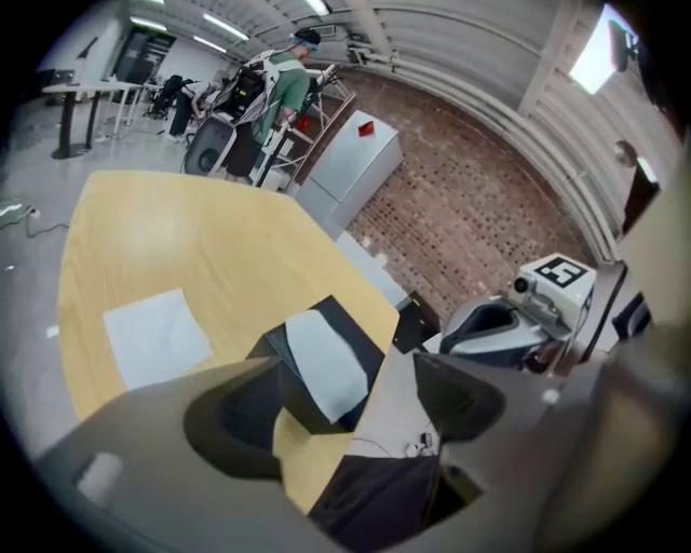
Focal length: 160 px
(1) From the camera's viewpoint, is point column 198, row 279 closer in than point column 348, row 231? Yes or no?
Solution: yes
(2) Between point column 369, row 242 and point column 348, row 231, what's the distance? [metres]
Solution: roughly 0.34m
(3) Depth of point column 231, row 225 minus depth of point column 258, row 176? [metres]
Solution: roughly -1.56m
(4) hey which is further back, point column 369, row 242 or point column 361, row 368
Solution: point column 369, row 242
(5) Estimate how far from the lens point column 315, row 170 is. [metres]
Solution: roughly 1.48m
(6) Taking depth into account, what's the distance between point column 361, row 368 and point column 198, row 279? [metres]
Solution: roughly 0.23m
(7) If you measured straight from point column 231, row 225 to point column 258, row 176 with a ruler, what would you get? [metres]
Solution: roughly 2.25m
